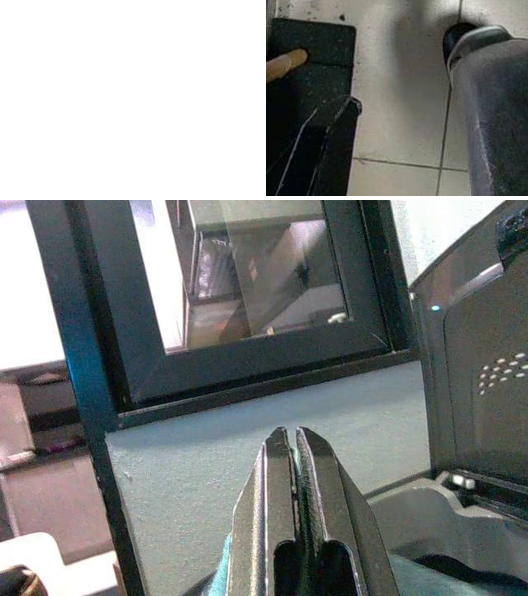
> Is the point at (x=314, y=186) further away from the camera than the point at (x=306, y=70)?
No.
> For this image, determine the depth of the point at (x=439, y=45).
~63.4 cm.
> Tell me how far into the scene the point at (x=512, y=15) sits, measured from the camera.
~61.6 cm.
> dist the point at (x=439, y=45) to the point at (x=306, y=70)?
~20.6 cm.
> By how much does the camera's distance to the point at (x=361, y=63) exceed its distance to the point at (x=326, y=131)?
~55.8 cm.
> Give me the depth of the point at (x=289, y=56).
~59.1 cm.
